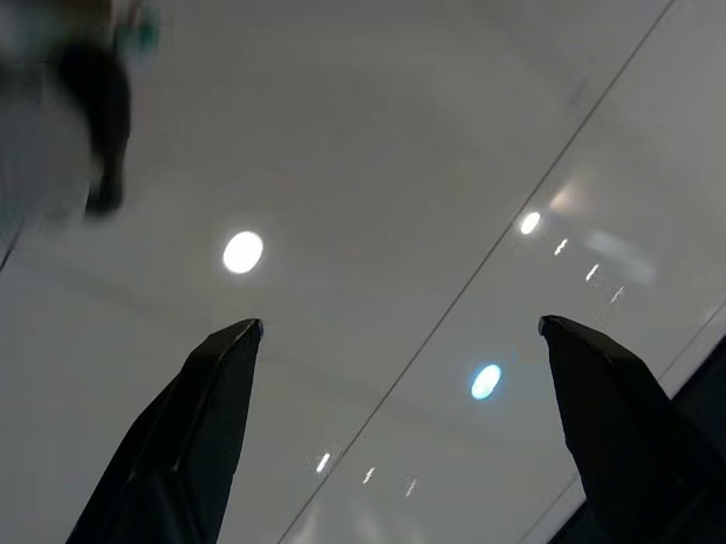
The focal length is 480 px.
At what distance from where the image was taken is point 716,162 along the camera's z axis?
2.689 feet

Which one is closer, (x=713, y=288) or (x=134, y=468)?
(x=134, y=468)

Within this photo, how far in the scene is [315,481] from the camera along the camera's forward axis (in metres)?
0.784

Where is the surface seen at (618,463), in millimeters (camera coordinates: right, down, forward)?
(42, 32, 78)

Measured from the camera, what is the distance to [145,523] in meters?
0.068

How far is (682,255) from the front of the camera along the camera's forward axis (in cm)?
85.6

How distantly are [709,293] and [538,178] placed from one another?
461mm

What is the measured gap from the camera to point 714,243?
0.861 meters

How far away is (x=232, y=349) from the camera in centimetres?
9.3

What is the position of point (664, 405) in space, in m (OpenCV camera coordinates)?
(0.052, 0.023, 0.081)

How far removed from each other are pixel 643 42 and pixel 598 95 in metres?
0.110

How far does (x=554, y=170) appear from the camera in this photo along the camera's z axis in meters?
0.746

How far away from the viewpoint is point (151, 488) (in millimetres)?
67

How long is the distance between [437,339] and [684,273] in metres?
0.494

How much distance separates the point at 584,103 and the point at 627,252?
0.914 feet

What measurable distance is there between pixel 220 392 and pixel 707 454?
0.250 ft

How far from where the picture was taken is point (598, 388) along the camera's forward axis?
84mm

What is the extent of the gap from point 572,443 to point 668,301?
0.943 meters

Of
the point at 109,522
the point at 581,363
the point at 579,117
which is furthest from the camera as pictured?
the point at 579,117

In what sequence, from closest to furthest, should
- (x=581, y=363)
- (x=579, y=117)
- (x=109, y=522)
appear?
(x=109, y=522) → (x=581, y=363) → (x=579, y=117)

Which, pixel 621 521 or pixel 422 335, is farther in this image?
pixel 422 335

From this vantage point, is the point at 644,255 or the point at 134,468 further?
the point at 644,255

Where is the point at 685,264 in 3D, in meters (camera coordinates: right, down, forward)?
(0.593, -0.013, 0.864)
